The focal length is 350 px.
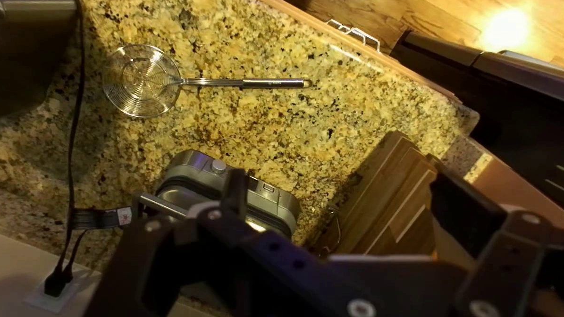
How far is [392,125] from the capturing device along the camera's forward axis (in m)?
0.714

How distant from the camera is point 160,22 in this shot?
25.60 inches

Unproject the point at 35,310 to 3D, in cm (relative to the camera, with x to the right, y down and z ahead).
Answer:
(-46.4, 28.7, 64.7)

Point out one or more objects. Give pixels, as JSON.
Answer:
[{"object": "wire strainer", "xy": [142, 82]}]

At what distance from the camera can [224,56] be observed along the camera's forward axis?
0.670 meters

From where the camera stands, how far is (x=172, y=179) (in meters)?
0.681

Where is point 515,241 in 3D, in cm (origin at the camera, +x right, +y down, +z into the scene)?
(6.4, 2.3, 9.7)

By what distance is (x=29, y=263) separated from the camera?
714 millimetres

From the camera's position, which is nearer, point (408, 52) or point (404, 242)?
point (404, 242)

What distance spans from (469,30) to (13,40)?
1.619 metres

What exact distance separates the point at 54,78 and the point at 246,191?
0.738 meters

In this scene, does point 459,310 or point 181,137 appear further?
point 181,137

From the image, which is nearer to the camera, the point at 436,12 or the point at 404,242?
the point at 404,242

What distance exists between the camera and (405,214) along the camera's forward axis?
0.529m

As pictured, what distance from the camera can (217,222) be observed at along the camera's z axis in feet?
0.365

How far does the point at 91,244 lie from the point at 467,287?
2.890 ft

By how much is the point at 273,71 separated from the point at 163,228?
1.982 ft

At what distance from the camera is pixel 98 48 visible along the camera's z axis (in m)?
0.674
